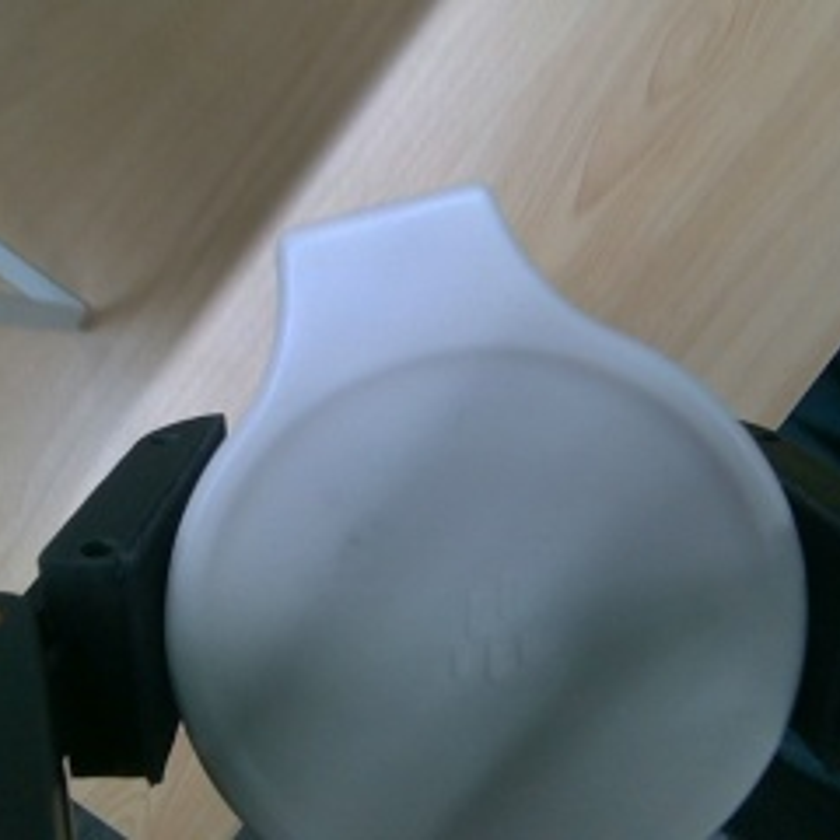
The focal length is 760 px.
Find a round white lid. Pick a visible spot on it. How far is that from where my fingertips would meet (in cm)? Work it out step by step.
Where the fingertips would meet: pixel (439, 471), depth ≈ 11.4 cm
Round white lid: pixel (491, 603), depth ≈ 7.5 cm
Forward = object depth − fingertip depth = 7.5 − 11.4 = -3.9 cm
Right of the fingertips ≈ 0.2 cm
Down from the fingertips ≈ 1.0 cm
Straight-line distance = √(forward² + right² + down²) = √((-3.9)² + 0.2² + 1.0²) = 4.0 cm
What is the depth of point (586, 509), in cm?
7.5
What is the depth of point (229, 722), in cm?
7.3
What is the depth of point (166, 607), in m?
0.076
